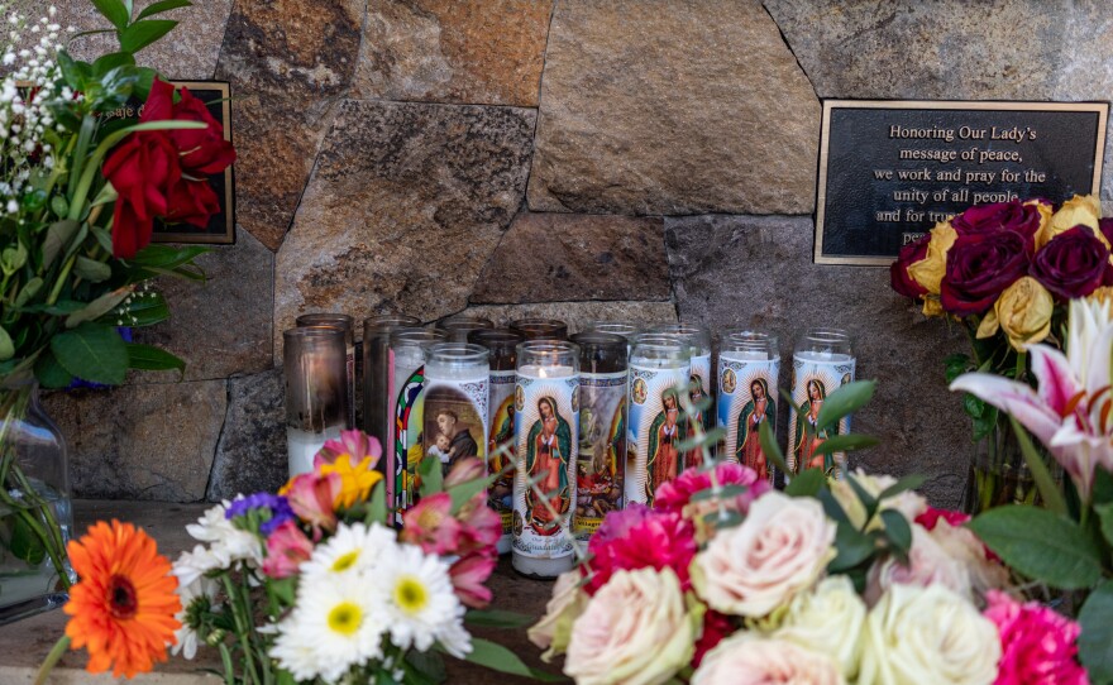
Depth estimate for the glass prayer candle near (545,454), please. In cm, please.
129.5
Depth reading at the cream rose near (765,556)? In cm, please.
91.8
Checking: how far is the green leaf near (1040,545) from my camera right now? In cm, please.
100.5
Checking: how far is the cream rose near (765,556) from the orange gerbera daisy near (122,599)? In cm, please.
46.3
